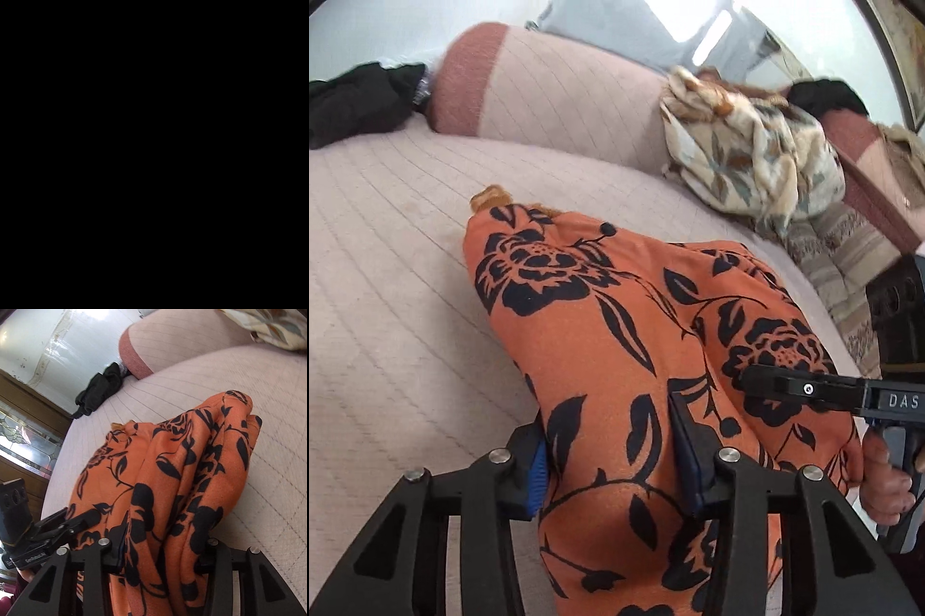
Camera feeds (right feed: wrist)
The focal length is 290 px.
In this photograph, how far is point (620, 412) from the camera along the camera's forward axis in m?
0.100

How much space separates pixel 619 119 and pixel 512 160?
0.234 meters

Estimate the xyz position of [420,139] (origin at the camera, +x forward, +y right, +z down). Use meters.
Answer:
(0.300, -0.283, -0.254)

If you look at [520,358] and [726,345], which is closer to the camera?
[520,358]

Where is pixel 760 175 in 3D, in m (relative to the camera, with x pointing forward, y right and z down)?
(0.459, 0.268, -0.253)

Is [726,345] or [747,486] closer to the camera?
[747,486]

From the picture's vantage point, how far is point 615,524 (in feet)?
0.255

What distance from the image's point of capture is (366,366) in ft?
0.398

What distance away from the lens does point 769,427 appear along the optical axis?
155mm

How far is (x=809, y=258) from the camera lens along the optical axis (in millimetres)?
593

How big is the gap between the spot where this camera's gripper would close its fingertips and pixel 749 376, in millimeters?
88

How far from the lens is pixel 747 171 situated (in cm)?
47.9

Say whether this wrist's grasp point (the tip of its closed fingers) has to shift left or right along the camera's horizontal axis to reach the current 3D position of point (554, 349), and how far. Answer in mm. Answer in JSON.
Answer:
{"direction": "left", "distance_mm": 22}

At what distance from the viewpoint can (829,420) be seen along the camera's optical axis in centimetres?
14.7

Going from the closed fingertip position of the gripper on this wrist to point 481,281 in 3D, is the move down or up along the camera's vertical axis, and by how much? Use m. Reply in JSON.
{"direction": "up", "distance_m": 0.058}

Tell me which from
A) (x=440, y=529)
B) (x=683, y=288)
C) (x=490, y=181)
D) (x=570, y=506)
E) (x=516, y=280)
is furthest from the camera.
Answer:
(x=490, y=181)

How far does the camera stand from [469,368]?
6.18 inches

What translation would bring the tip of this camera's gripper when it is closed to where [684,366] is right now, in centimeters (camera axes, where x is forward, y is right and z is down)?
(2.4, 4.0, -1.1)

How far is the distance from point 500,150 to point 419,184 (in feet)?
0.524

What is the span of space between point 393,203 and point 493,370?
8.08 inches

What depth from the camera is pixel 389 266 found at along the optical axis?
168 millimetres

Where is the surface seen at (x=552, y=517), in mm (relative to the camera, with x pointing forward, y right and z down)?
(83, -23, 75)

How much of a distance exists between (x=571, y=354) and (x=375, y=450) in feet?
0.398

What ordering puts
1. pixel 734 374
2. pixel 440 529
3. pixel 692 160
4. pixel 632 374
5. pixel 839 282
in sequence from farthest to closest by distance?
1. pixel 839 282
2. pixel 692 160
3. pixel 734 374
4. pixel 632 374
5. pixel 440 529

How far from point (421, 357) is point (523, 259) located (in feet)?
0.286

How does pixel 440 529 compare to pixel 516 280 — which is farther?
pixel 516 280

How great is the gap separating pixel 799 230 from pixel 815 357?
2.066 ft
